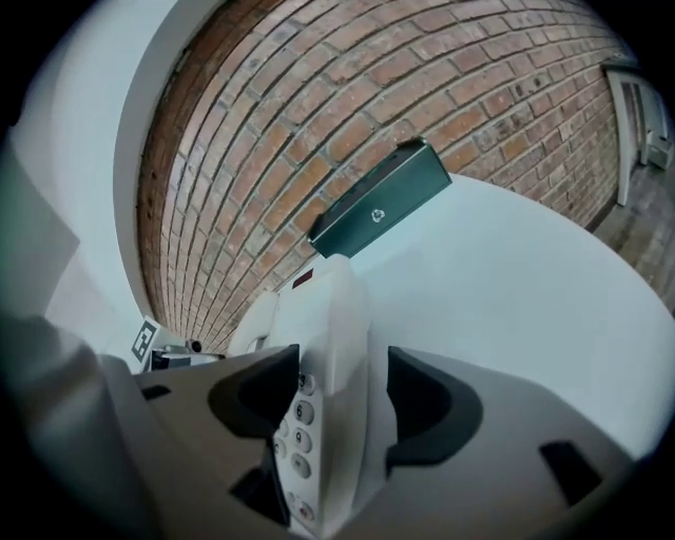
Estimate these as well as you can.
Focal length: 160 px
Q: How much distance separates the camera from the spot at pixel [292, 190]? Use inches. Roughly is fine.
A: 14 inches
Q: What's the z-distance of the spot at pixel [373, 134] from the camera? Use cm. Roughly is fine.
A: 27 centimeters
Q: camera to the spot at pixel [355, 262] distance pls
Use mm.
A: 262 millimeters
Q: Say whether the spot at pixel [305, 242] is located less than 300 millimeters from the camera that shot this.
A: no
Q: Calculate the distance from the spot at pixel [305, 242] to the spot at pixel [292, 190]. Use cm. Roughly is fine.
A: 14 centimeters
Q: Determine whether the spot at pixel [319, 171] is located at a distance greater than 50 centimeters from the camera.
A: no
